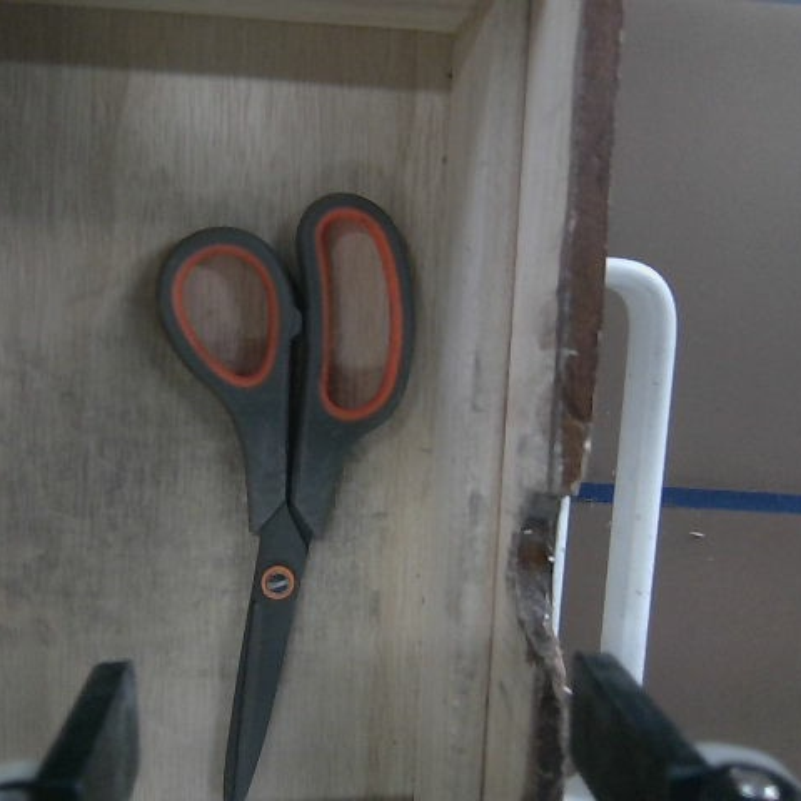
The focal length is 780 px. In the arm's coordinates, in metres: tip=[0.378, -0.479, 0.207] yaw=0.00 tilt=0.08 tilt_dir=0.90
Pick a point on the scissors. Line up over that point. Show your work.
Scissors: pixel (291, 416)
Going straight down, the gripper lands at: (319, 572)
Error right in the picture ≈ -0.008 m
Error up in the picture ≈ 0.051 m
Picture right, in the arm's axes = (cos(yaw), sin(yaw)) = (cos(0.00), sin(0.00)) = (1.000, 0.000)
Picture up, in the arm's axes = (-sin(yaw), cos(yaw)) = (0.000, 1.000)
Move = error right × picture right + error up × picture up = -0.008 × (1.000, 0.000) + 0.051 × (0.000, 1.000) = (-0.008, 0.051) m
New position = tip + move = (0.378, -0.479) + (-0.008, 0.051) = (0.370, -0.428) m
Length of the move = √((-0.008)² + 0.051²) = 0.052 m
Already lined up (within 0.02 m)? 0.052 ≥ 0.02, so no
